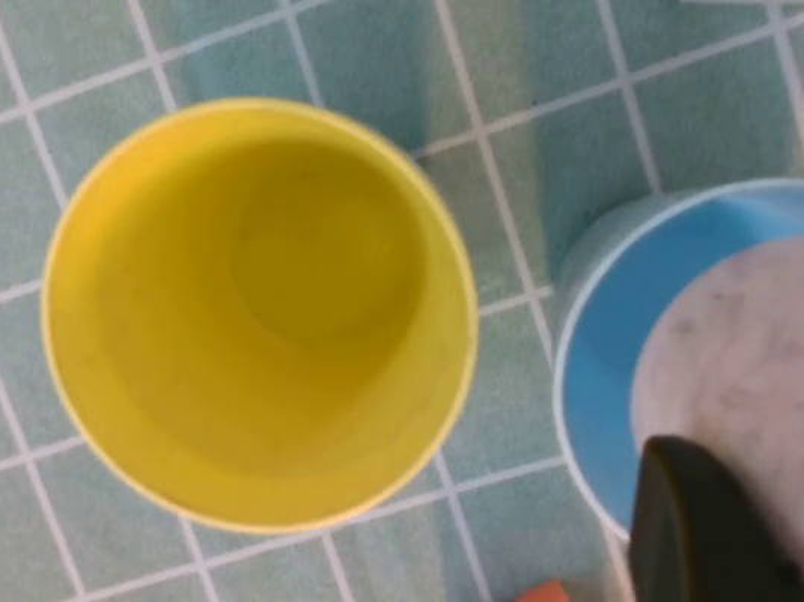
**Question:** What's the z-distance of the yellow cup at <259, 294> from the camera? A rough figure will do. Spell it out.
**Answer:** ten inches

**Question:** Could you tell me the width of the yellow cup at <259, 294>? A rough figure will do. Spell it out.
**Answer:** three inches

